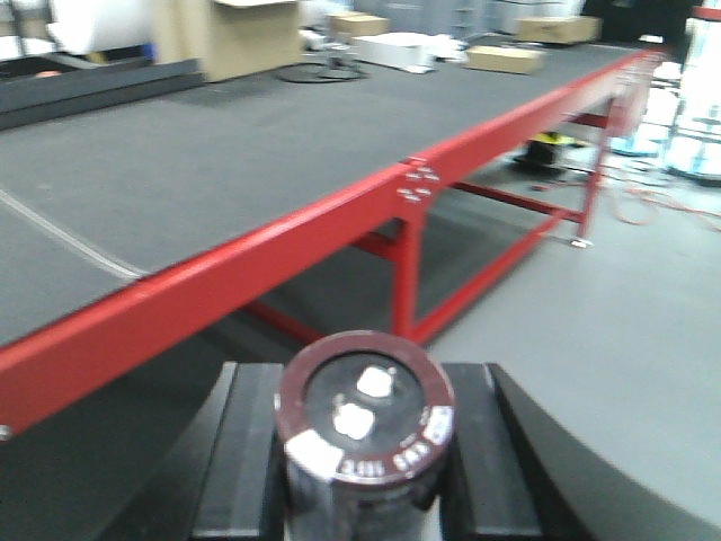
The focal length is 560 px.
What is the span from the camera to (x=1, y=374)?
617 mm

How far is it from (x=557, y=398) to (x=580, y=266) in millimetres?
799

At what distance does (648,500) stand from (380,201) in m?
0.996

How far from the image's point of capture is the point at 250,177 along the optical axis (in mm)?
1092

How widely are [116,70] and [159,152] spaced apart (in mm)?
238

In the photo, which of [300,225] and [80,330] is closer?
[80,330]

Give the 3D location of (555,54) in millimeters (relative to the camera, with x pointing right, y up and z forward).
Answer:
(763, 780, 2220)

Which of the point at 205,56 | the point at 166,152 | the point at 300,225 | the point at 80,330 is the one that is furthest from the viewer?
the point at 205,56

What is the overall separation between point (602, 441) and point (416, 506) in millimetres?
1529

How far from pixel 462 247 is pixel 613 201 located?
0.964 meters

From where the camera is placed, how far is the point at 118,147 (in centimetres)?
125.7

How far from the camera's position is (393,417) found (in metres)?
0.096

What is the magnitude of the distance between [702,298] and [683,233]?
1.835ft

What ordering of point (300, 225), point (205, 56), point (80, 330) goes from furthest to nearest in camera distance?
point (205, 56)
point (300, 225)
point (80, 330)

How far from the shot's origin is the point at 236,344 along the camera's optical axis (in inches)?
70.91

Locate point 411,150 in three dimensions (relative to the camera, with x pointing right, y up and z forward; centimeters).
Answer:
(10.8, 22.1, 121.2)

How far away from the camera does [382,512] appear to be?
0.095 metres

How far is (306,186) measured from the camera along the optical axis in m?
1.046

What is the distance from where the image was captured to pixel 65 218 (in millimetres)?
942

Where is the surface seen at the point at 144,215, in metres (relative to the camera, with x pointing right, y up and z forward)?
(-0.366, 0.061, 0.944)

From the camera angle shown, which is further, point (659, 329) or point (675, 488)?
point (659, 329)

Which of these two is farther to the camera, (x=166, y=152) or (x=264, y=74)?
(x=264, y=74)

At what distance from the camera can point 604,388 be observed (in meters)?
1.600
